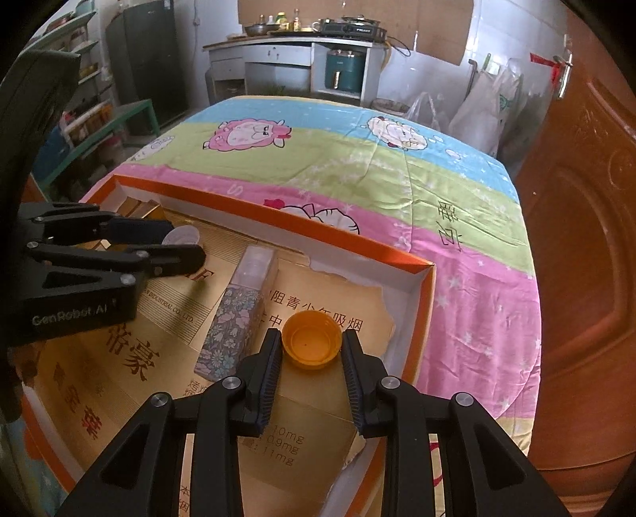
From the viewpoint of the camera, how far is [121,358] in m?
0.111

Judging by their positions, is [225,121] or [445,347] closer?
[445,347]

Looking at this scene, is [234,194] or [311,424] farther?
[234,194]

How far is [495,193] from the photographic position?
0.230m

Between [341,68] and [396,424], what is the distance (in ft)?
5.357

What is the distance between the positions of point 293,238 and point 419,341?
94mm

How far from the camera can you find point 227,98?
148.1 centimetres

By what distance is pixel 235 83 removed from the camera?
53.08 inches

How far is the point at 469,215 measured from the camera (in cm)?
20.0

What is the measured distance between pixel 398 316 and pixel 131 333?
16.5 cm

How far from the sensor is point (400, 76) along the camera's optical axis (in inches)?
47.40

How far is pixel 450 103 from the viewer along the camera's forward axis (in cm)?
118.9

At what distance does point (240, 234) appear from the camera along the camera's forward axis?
16.9cm

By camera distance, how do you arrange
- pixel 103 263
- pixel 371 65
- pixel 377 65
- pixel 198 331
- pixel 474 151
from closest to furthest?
1. pixel 103 263
2. pixel 198 331
3. pixel 474 151
4. pixel 371 65
5. pixel 377 65

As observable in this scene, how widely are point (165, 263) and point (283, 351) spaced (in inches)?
3.03

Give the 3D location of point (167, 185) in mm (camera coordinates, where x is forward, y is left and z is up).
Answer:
(161, 116, 68)

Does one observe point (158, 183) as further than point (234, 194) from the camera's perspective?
No

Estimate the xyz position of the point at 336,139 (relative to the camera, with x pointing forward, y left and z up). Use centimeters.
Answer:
(25.9, -2.7, 15.7)

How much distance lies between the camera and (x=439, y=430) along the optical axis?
0.192 ft

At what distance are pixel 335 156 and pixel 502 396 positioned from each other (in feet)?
0.848

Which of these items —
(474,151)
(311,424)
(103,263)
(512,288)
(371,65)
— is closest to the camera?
(103,263)

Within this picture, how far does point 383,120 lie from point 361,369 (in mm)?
362

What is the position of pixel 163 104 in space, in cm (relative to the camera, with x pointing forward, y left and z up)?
(167.9, 149.6, 167.4)
